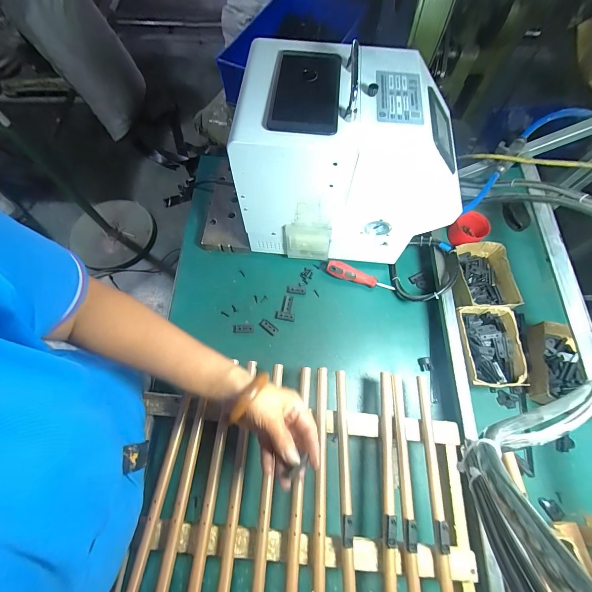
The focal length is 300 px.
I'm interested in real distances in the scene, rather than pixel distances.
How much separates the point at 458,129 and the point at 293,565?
1.271 metres

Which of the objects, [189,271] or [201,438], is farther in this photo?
[189,271]

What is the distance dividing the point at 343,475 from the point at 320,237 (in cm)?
38.4

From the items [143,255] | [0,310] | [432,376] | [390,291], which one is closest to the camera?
[0,310]

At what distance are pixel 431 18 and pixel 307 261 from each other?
55.4 cm

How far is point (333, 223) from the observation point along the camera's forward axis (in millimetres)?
508

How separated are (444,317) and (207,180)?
590 mm

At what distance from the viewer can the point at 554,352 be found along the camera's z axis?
544 millimetres

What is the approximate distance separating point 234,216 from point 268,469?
490 millimetres

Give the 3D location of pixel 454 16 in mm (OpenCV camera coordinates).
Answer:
(376, -662, 701)

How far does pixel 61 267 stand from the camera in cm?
29.5

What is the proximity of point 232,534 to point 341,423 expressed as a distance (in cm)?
20.7

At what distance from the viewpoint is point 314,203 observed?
46.4cm

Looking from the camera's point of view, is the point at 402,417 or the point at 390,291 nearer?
the point at 402,417

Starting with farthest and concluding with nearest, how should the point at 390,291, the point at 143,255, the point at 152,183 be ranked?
the point at 152,183, the point at 143,255, the point at 390,291

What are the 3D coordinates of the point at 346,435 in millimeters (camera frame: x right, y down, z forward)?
(78, 216, 461)

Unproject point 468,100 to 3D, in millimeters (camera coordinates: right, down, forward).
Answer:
(539, -611, 925)

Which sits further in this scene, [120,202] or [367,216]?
[120,202]

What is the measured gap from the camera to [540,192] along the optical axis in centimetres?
51.9

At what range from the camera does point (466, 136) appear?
3.569 feet

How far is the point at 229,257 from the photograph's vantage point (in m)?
0.636

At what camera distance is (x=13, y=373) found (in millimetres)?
204

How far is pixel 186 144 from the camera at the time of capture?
6.606ft
